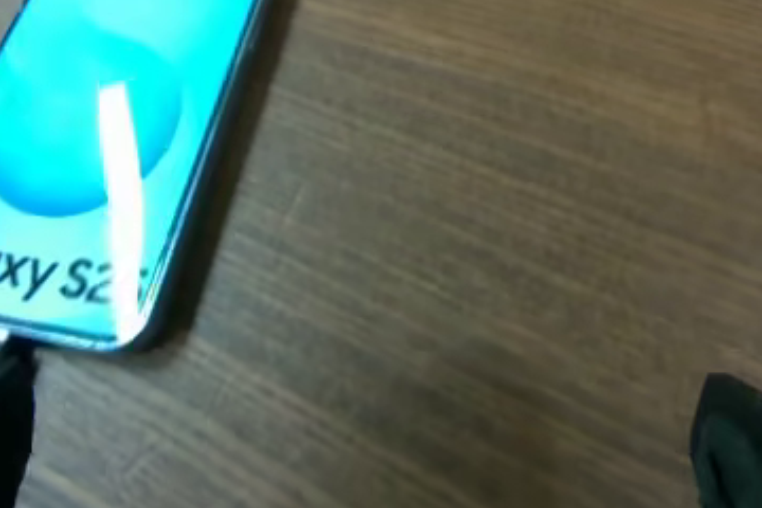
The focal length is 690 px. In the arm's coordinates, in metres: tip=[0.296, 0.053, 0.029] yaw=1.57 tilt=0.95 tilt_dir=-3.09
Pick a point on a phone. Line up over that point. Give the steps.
Phone: at (34, 252)
Spot straight below the gripper: (379, 444)
Offset right in the image ≈ -0.074 m
Offset up in the image ≈ 0.038 m
Image right, in the arm's axes = (cos(yaw), sin(yaw)) = (cos(1.57), sin(1.57)) = (0.001, 1.000)
Image up, in the arm's axes = (-sin(yaw), cos(yaw)) = (-1.000, 0.001)
Move = offset right × image right + offset up × image up = -0.074 × (0.001, 1.000) + 0.038 × (-1.000, 0.001) = (-0.038, -0.074) m
New position = tip + move = (0.296, 0.053) + (-0.038, -0.074) = (0.258, -0.021) m
Distance to move = √((-0.038)² + (-0.074)²) = 0.083 m
Lined up to begin with (within 0.02 m)? 0.083 ≥ 0.02, so no
